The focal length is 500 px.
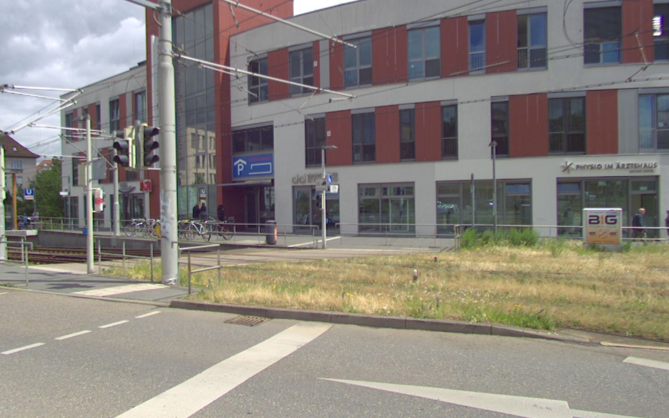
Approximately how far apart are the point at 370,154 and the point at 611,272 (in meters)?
15.7

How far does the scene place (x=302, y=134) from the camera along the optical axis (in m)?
28.5

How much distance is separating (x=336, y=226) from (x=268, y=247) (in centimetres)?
326

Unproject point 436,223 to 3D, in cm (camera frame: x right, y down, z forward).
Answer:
(500, 70, 2598)

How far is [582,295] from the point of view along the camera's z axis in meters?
9.01

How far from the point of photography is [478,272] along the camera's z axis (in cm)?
1219

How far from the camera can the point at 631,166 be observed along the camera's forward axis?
81.3 feet

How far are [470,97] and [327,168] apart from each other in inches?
316

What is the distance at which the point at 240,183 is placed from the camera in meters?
31.5

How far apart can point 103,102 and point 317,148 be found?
74.6 feet

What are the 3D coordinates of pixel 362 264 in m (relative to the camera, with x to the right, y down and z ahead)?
(0.73, 1.50, 14.33)

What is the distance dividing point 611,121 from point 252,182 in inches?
737

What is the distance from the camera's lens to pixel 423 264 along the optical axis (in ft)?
46.8

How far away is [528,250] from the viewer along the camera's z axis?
59.3 feet

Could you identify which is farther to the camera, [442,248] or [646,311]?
[442,248]

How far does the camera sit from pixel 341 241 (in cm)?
2463

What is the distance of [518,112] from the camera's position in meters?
25.1

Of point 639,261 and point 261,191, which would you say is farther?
point 261,191

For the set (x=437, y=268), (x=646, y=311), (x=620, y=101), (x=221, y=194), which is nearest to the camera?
(x=646, y=311)

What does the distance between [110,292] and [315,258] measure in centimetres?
837

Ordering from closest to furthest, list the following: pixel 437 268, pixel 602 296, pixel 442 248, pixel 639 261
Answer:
pixel 602 296, pixel 437 268, pixel 639 261, pixel 442 248

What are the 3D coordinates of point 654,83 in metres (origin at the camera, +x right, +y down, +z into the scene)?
(14.27, -5.51, 24.72)

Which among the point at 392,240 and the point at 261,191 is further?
the point at 261,191
